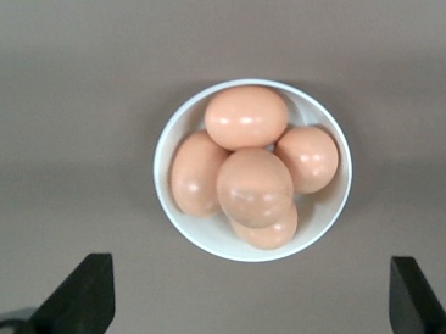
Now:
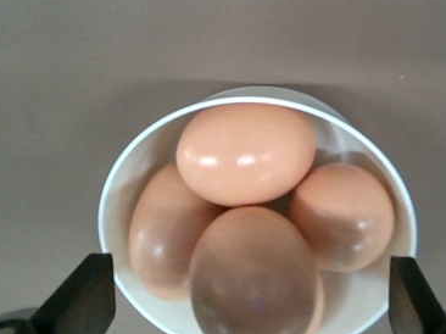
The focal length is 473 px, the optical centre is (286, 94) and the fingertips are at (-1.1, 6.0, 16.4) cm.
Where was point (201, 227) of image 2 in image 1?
[220, 165]
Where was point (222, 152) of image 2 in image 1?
[231, 116]
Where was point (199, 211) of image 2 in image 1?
[218, 156]
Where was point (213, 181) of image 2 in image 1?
[226, 133]
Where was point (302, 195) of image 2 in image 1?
[282, 144]
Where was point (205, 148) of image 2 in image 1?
[221, 113]
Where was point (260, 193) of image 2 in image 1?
[255, 141]
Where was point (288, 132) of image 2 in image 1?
[272, 103]
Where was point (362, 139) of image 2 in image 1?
[319, 108]
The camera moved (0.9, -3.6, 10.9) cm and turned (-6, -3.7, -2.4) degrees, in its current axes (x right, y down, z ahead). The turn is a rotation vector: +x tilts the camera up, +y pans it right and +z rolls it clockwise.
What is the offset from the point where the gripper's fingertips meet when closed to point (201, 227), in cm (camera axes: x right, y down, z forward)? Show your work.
Same point in image 1: (220, 165)
Lens distortion: small
Without the rotation = (220, 165) rotated by (6, 3.7, 2.4) degrees = (250, 113)
Disparity in y = 113 - 227 = -114 px
Pixels from centre = 113 - 94 = 19 px
Depth = (focal length · move down - pixels from centre · move ahead) / disparity = (473 · (-3.6) - 19 · 10.9) / (-114) = (-1702.8 - 207.1) / (-114) = -1909.9 / (-114) = 16.8 cm
Right of the camera = (x - centre x) · depth / focal length = (201 - 286) · 16.8 / 473 = -3.0 cm
Down from the camera = (y - centre y) · depth / focal length = (227 - 94) · 16.8 / 473 = 4.7 cm
From the fingertips = (right, down, depth) - fingertips = (-3.0, 4.7, 16.8) - (-1.1, 6.0, 16.4) = (-1.9, -1.3, 0.4) cm
Between the fingers? maybe
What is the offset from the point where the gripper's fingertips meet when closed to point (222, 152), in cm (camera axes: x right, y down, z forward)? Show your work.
Same point in image 1: (231, 116)
Lens distortion: small
Without the rotation = (231, 116) rotated by (6, 3.7, 2.4) degrees = (262, 65)
Disparity in y = 65 - 152 = -87 px
Pixels from centre = 65 - 94 = -29 px
Depth = (focal length · move down - pixels from centre · move ahead) / disparity = (473 · (-3.6) - (-29) · 10.9) / (-87) = (-1702.8 - (-316.1)) / (-87) = -1386.7 / (-87) = 15.9 cm
Right of the camera = (x - centre x) · depth / focal length = (222 - 286) · 15.9 / 473 = -2.2 cm
Down from the camera = (y - centre y) · depth / focal length = (152 - 94) · 15.9 / 473 = 1.9 cm
From the fingertips = (right, down, depth) - fingertips = (-2.2, 1.9, 15.9) - (-1.1, 6.0, 16.4) = (-1.1, -4.1, -0.5) cm
Between the fingers? no
